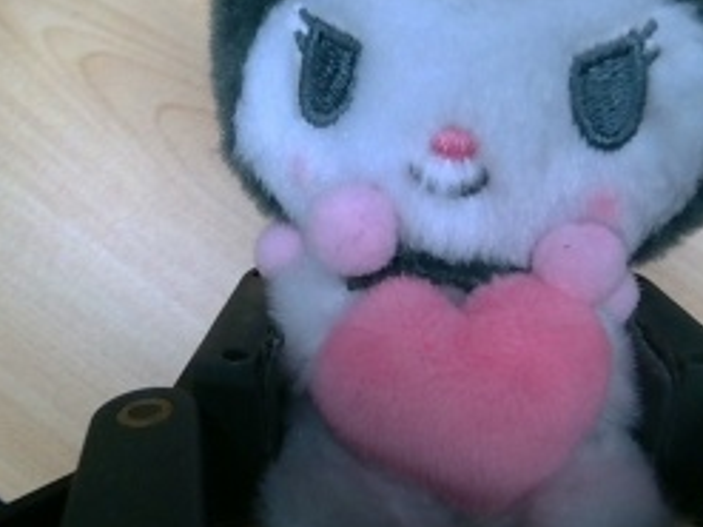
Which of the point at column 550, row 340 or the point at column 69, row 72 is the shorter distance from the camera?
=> The point at column 550, row 340
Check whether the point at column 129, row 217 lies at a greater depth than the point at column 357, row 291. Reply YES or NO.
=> YES
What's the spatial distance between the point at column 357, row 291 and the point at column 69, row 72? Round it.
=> 7 inches
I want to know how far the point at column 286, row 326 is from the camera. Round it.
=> 3 inches
